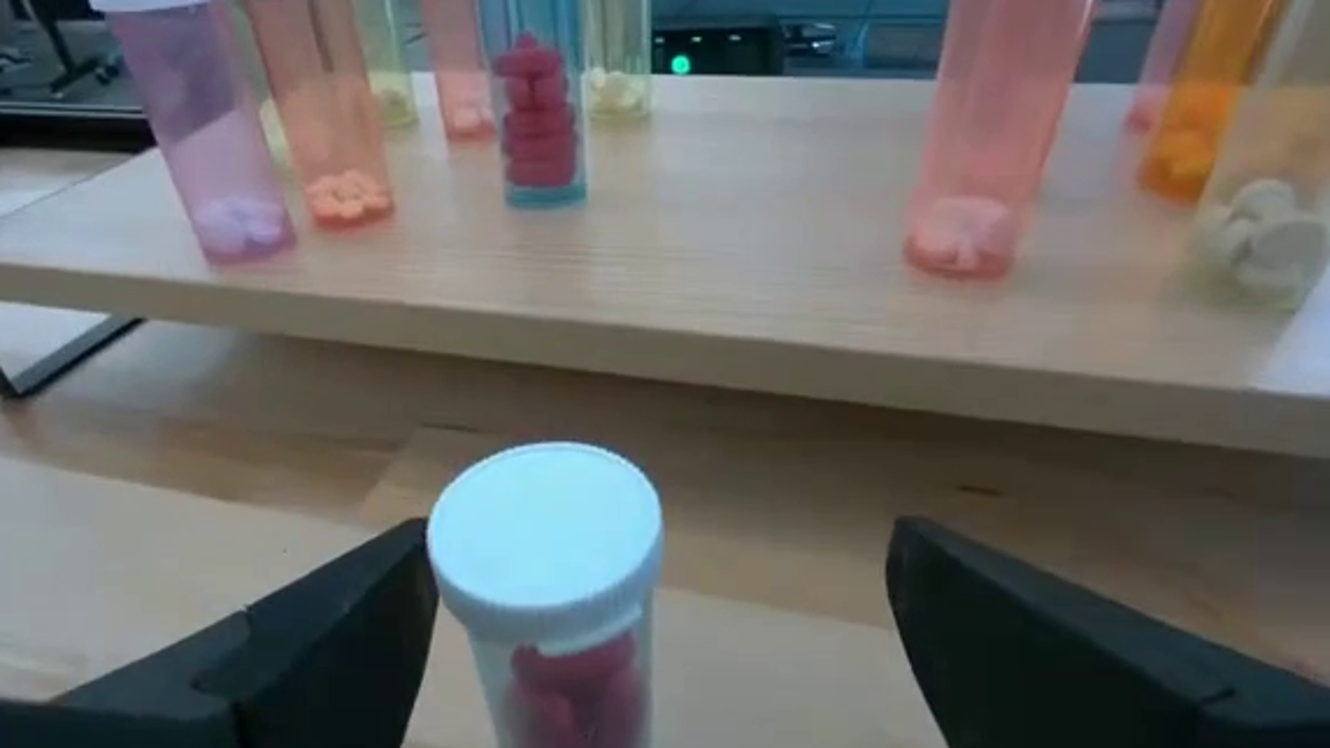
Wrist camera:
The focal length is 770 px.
With the gripper camera fixed, should the pink medicine bottle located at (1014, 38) be shifted right or left to centre it horizontally?
left
How does the cap located at (545, 523) compare with the pink medicine bottle in distance from the camera? Answer closer or farther.
closer
Is the cap located at (545, 523) on the right-hand or left-hand side of the pink medicine bottle in this picture?
left
Is the width of the cap located at (545, 523) greater than 0.012m?
yes
Take the cap located at (545, 523) as the reference point: in the frame, is the pink medicine bottle up or down from it?
up
